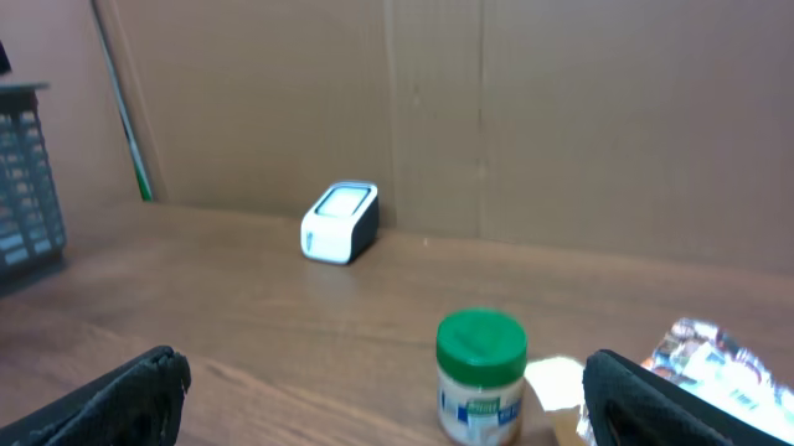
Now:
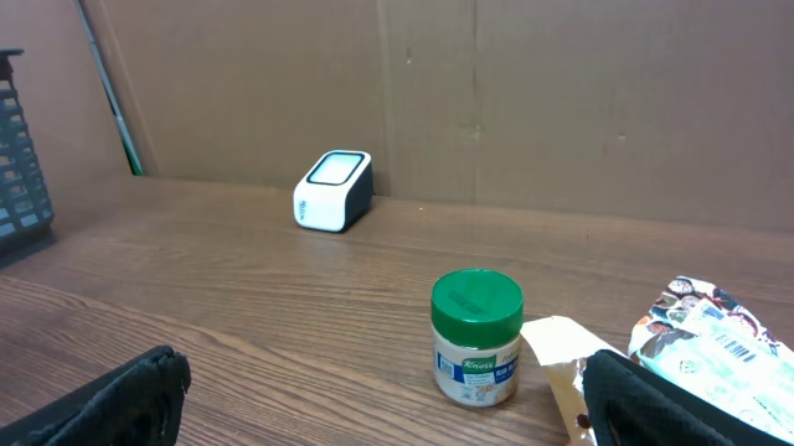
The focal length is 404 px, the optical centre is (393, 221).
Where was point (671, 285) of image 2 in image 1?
[674, 328]
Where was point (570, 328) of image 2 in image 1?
[573, 372]
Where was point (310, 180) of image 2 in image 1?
[318, 211]
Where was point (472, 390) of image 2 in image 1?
[475, 433]
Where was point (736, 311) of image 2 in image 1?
[739, 357]
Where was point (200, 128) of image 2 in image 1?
[211, 157]
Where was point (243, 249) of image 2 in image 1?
[250, 280]
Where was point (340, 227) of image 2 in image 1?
[346, 259]
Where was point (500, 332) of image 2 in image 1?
[504, 374]
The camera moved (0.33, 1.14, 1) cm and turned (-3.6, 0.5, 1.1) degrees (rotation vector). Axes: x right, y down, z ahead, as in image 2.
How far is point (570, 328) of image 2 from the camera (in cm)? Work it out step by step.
In image 1: (573, 372)
Lens distortion: small
Without the rotation = (573, 372) rotated by (3.6, -0.5, -1.1) degrees = (568, 340)
Shift in y = 340 - 328 = 12 px
Pixels from centre = 340 - 221 = 119 px
Depth = (focal length · move down - pixels from centre · move ahead) / shift = (404 · 1.14 - 119 · 1) / 12 = (460.56 - 119) / 12 = 341.56 / 12 = 28.5 cm
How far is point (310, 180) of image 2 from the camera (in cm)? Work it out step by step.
In image 1: (318, 211)
Lens distortion: small
Without the rotation = (318, 211) rotated by (3.6, -0.5, -1.1) degrees = (314, 187)
Shift in y = 187 - 180 = 7 px, too small to triangulate
Estimated depth ≈ 60.0 cm
